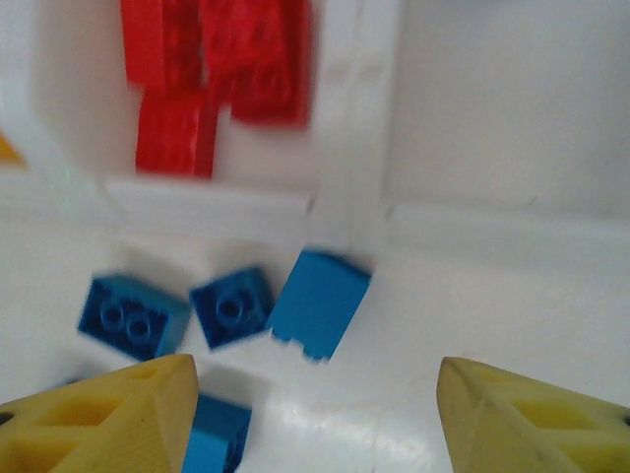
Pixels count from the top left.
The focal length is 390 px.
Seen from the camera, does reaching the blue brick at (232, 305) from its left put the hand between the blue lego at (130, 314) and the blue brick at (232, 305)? yes
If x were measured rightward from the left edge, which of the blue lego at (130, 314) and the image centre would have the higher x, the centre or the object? the centre
